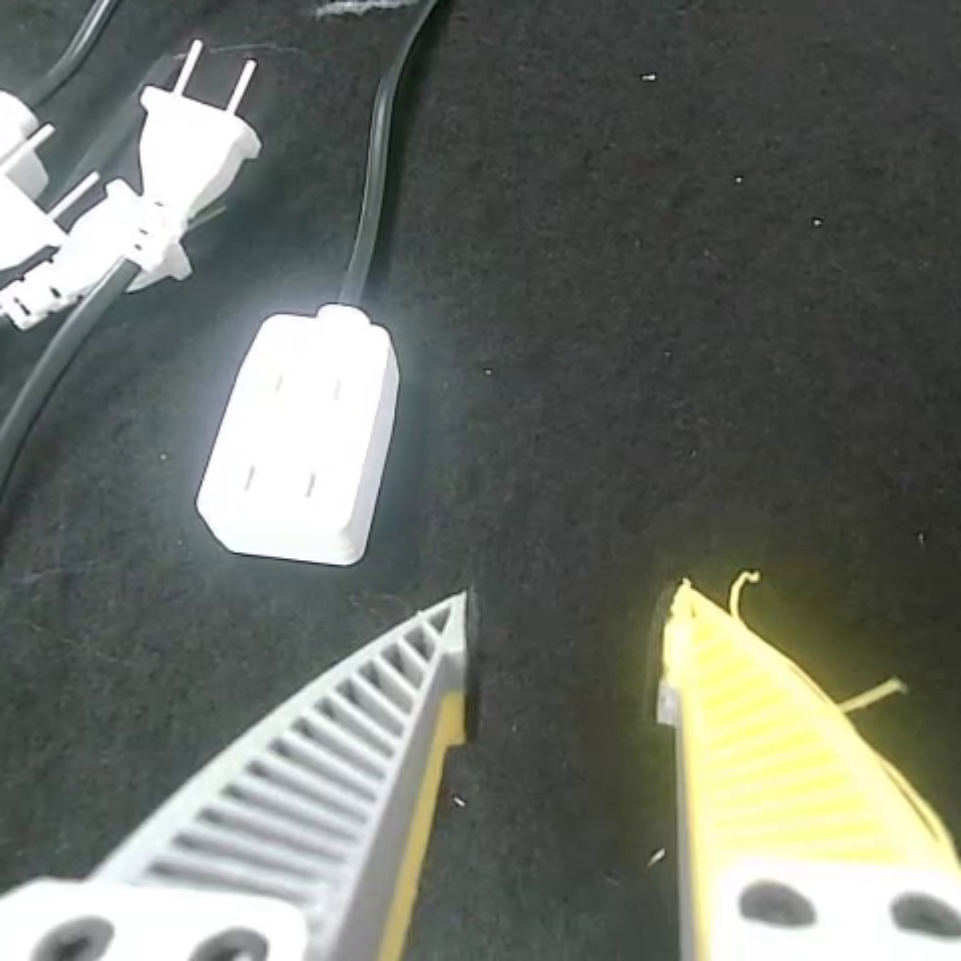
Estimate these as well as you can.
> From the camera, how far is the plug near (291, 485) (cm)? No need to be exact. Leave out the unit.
17
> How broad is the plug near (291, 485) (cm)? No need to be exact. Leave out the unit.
3
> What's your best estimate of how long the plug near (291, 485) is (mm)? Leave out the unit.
56
